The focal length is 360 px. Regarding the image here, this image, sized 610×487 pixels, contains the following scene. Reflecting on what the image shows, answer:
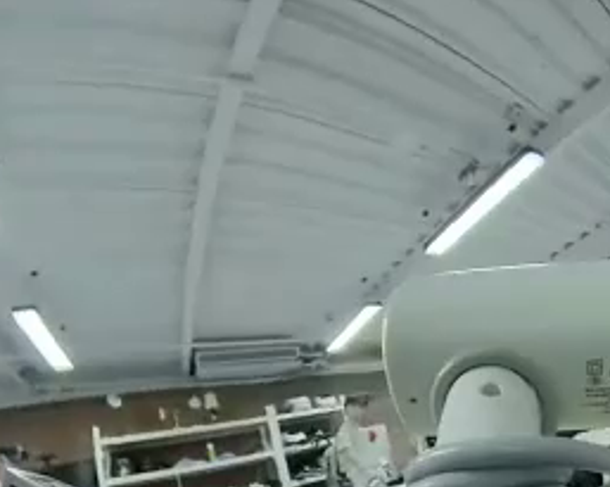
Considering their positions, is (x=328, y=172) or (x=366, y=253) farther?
(x=366, y=253)

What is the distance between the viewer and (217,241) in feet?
10.208

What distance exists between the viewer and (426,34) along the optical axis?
1.800m

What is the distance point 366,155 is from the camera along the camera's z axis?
8.245 feet

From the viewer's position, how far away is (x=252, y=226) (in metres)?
3.023

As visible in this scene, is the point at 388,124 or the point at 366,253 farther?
the point at 366,253

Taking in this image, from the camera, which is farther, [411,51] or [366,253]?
[366,253]

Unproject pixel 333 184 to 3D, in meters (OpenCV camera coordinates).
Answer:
(0.190, -0.422, 2.729)

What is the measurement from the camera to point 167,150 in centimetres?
231.5

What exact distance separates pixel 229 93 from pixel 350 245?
1880 millimetres

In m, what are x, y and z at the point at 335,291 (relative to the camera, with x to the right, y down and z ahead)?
(0.321, 0.508, 4.068)

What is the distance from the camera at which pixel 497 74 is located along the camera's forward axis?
1952 millimetres

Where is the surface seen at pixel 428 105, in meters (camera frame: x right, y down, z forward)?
(0.678, -0.869, 2.181)

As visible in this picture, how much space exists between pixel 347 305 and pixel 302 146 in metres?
2.474

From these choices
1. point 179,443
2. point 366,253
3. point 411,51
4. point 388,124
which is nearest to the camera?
point 411,51

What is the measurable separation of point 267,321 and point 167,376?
5.021 ft

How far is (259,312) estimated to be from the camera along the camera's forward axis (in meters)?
4.261

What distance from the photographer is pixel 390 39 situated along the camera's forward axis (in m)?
1.842

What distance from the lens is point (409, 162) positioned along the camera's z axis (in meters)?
2.574

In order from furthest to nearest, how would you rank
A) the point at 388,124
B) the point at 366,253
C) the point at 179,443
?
the point at 179,443, the point at 366,253, the point at 388,124

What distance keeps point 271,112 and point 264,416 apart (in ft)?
11.791

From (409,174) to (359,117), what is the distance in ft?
2.136

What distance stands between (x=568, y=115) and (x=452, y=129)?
80.2 centimetres
